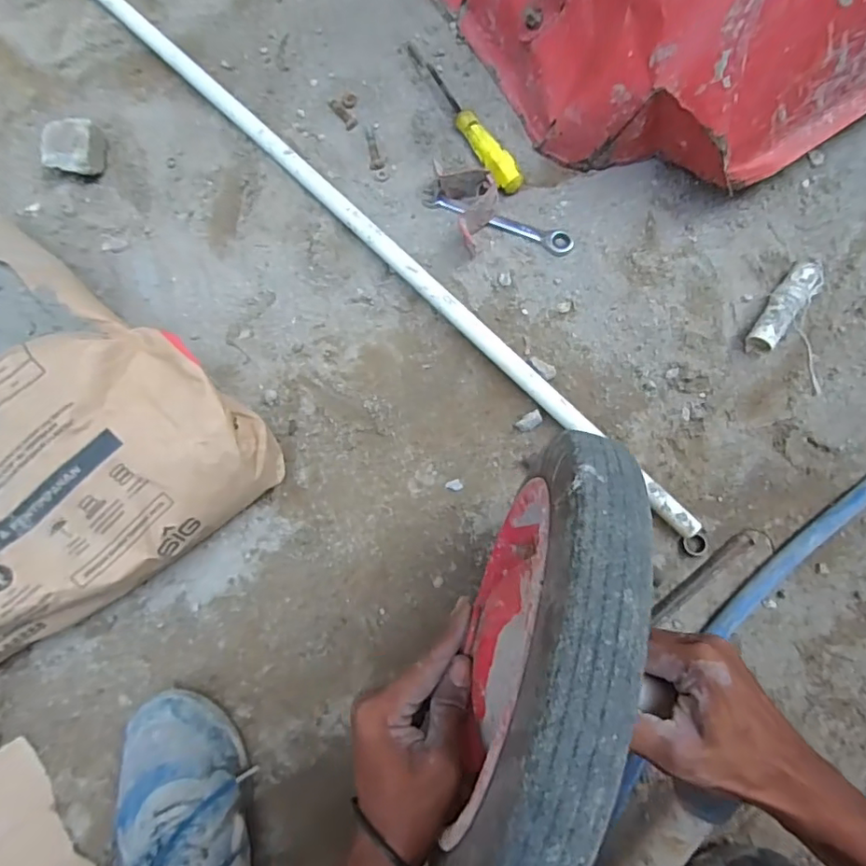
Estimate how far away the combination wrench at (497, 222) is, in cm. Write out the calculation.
Opposite edges: (427, 199), (573, 248)
True size across the view ≈ 16.3 cm
Size in pixels = √((573 − 427)² + (248 − 199)²) = 154 px
Focal length ≈ 550 px
Depth = focal length × true size ÷ size in pixels = 550 × 16.3 ÷ 154 = 58.2 cm
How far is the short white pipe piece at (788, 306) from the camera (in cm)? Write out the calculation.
Opposite edges: (819, 261), (748, 352)
True size across the view ≈ 11.5 cm
Size in pixels = √((819 − 748)² + (352 − 261)²) = 115 px
Depth = focal length × true size ÷ size in pixels = 550 × 11.5 ÷ 115 = 55.0 cm
